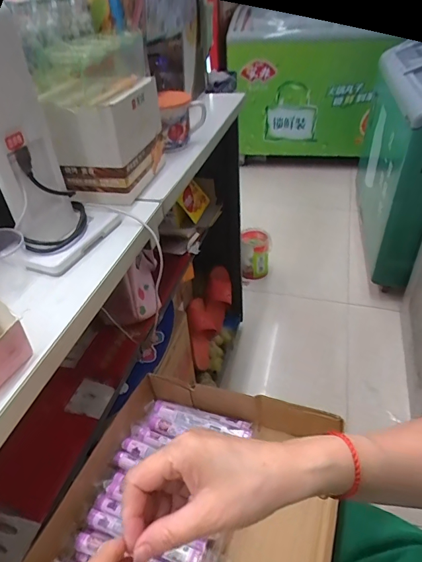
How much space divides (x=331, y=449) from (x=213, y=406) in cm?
29.9

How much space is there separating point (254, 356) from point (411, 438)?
131.4 cm

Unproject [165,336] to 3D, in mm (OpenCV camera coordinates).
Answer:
(-114, 138, 986)

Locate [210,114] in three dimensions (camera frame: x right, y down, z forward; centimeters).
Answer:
(-0.1, -55.4, 131.1)

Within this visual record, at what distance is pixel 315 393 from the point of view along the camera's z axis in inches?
61.09

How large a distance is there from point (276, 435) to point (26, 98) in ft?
1.682

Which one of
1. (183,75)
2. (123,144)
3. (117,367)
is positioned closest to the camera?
(123,144)

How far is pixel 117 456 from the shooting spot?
0.508 m

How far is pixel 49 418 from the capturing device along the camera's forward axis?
66.2 centimetres

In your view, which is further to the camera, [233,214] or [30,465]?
[233,214]

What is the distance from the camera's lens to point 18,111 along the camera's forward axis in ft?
1.369

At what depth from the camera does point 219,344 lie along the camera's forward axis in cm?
147.4

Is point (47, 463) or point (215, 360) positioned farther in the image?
point (215, 360)

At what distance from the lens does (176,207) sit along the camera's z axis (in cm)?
114.6

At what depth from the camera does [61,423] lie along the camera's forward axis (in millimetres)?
667

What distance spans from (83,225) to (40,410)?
36.0 centimetres

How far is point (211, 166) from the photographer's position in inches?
47.09

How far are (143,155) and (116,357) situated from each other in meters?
0.411

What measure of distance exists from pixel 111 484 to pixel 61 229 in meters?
0.325

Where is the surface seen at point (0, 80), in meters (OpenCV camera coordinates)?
(-0.209, -0.199, 0.391)

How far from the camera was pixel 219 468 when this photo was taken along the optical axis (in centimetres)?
25.9

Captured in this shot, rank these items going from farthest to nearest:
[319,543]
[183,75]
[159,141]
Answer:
1. [183,75]
2. [159,141]
3. [319,543]
